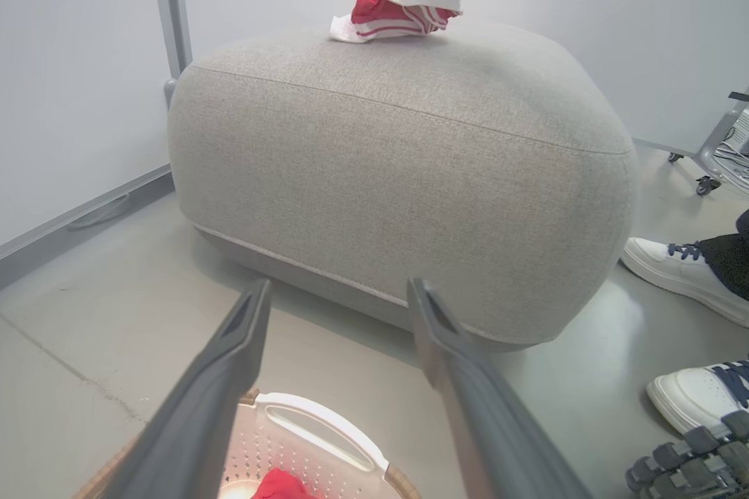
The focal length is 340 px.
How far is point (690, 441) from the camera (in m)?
0.277
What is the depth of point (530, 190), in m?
0.297
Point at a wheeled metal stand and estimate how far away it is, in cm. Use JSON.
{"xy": [704, 185], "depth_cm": 105.3}
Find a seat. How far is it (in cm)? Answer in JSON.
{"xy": [386, 152], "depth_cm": 33.2}
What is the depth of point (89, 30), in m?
0.528
